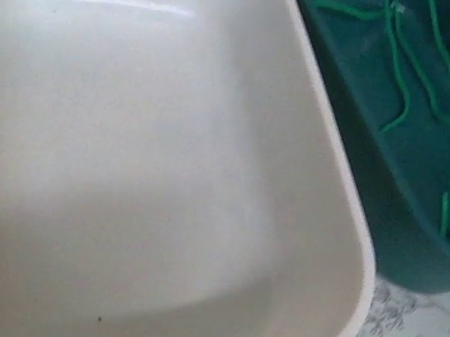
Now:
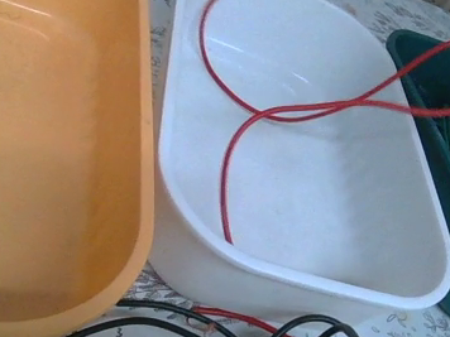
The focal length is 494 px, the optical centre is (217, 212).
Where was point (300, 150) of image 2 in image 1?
[187, 113]
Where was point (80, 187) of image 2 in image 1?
out of view
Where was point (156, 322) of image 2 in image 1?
out of view
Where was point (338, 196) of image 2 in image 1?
[238, 164]
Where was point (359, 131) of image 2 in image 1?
[256, 74]
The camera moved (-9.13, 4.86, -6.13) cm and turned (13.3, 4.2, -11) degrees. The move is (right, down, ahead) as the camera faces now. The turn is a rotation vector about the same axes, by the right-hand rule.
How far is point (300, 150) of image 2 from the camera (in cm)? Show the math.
In image 1: (187, 113)
Lens distortion: small
With the camera's turn undone = (187, 113) rotated by (-13.3, -4.2, 11) degrees = (160, 221)
Disparity in x = 160 - 300 = -140 px
Pixels from centre = 160 - 217 = -57 px
Depth = (focal length * move right - pixels from centre * move ahead) / disparity = (494 * (-9.13) - (-57) * (-6.13)) / (-140) = (-4510.22 - 349.41) / (-140) = -4859.63 / (-140) = 34.7 cm
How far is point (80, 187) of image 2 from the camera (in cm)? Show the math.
In image 1: out of view, so can't triangulate
Estimated depth ≈ 24.8 cm
